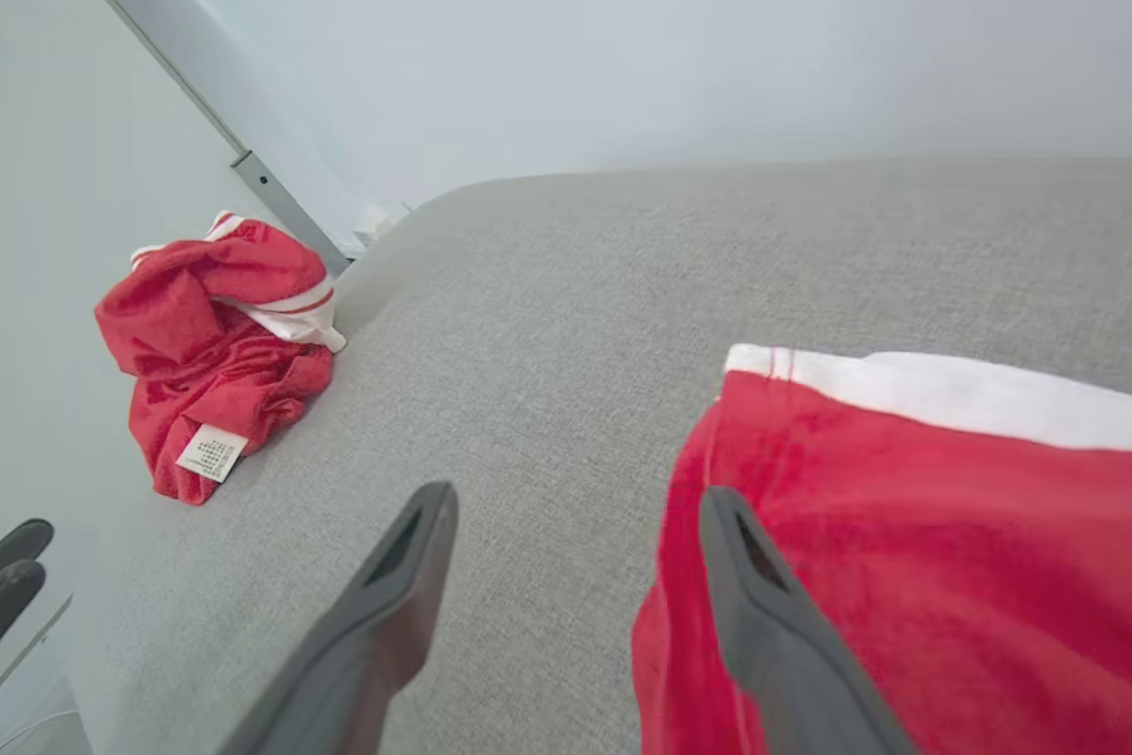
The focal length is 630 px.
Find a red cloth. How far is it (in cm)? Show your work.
Position in the image: (223, 378)
Edge pixels: (193, 241), (258, 447)
Span in pixels = √((258 - 193)² + (447 - 241)²) = 216 px
True span ≈ 12.4 cm
Distance from the camera = focal length · true span / span in pixels = 630 · 12.4 / 216 = 36.2 cm
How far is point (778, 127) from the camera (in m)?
0.530
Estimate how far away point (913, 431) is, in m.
0.189
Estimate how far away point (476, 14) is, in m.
0.629
